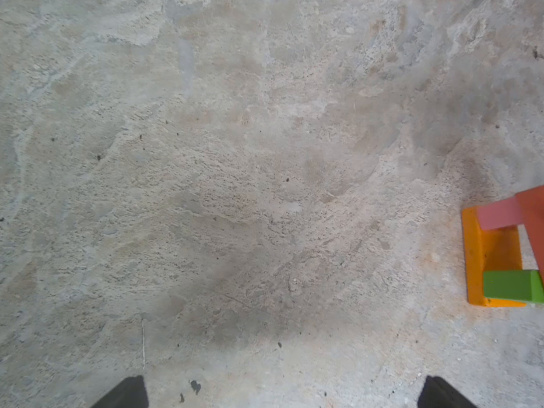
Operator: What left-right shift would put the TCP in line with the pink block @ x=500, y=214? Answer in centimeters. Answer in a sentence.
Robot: Measured sideways from the fingers, the position of the pink block @ x=500, y=214 is 12.4 centimeters to the right.
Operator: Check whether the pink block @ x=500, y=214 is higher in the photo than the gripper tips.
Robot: Yes.
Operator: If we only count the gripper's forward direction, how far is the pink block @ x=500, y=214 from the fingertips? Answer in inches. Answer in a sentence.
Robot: Moving straight along its axis, the tool tip reaches the level of the pink block @ x=500, y=214 after 3.5 inches.
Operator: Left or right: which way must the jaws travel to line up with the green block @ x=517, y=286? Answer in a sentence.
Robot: To grasp the green block @ x=517, y=286, the jaws have to slide right.
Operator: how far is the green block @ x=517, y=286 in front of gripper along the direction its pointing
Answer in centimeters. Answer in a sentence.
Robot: The forward offset of the green block @ x=517, y=286 from the gripper's fingertips along the approach axis is 6.0 centimeters.
